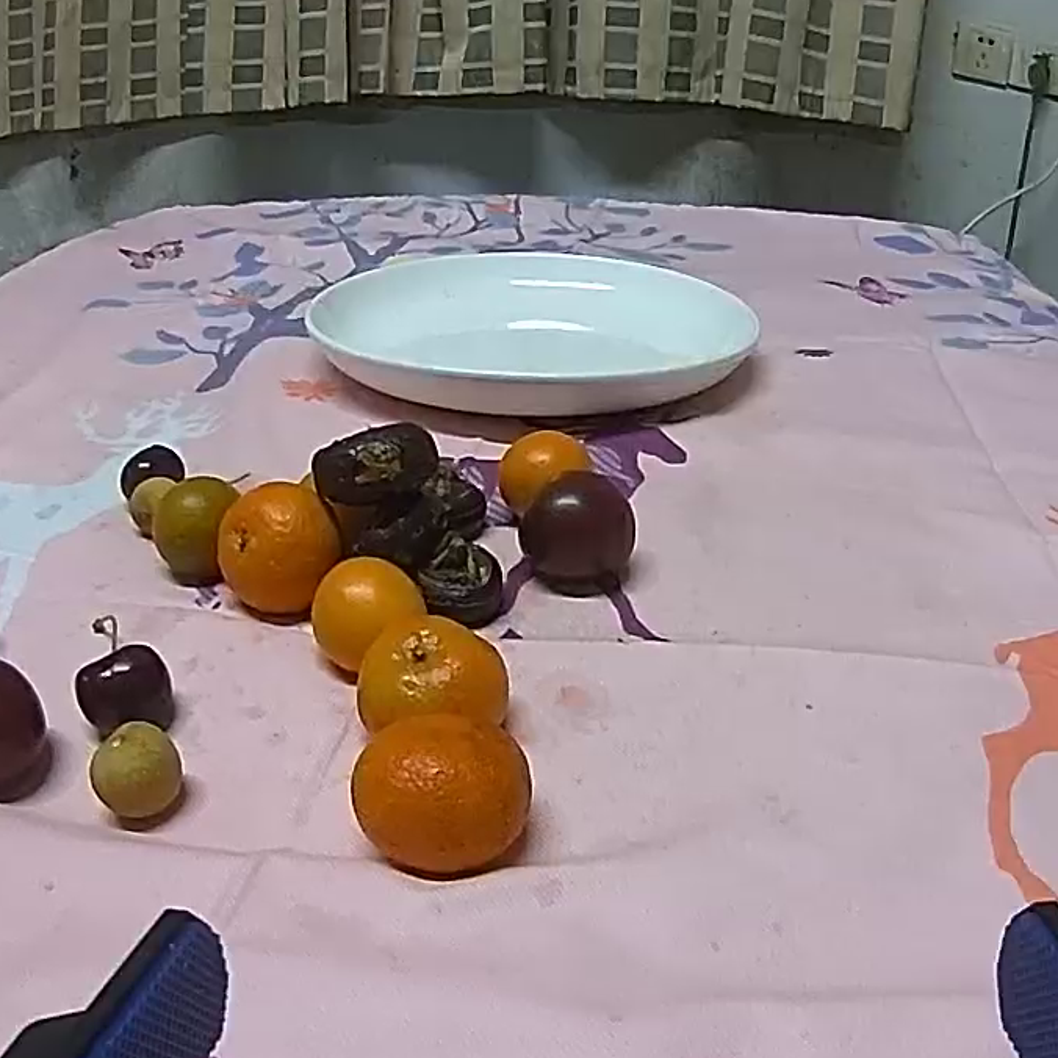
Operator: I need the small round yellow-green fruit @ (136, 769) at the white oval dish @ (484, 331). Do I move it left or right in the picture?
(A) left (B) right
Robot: (B) right
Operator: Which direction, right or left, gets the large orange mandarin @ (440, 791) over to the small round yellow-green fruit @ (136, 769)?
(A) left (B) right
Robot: (A) left
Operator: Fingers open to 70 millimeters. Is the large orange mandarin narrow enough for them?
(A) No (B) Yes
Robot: (B) Yes
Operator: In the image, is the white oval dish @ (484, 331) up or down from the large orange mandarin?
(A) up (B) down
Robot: (A) up
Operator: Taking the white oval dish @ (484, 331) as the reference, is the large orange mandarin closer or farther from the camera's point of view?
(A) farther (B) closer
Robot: (B) closer
